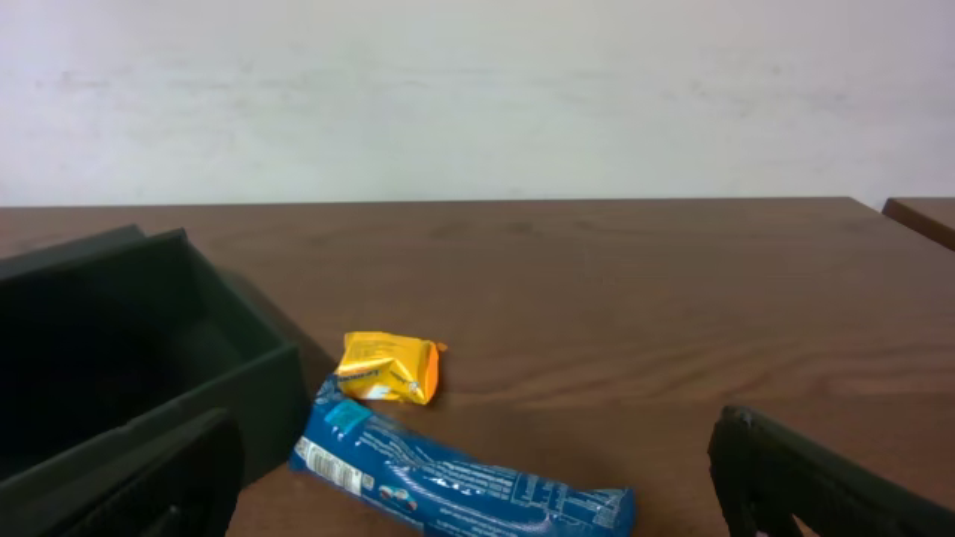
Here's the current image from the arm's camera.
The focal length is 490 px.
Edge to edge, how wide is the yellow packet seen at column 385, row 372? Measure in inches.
Maybe 1.6 inches.
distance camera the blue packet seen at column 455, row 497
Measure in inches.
About 8.8 inches from the camera.
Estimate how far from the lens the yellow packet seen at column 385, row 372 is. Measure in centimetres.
Around 30.8 centimetres.
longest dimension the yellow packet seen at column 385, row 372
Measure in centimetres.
close to 6.2 centimetres
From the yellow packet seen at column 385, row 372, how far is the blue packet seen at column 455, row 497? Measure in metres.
Roughly 0.105 metres.
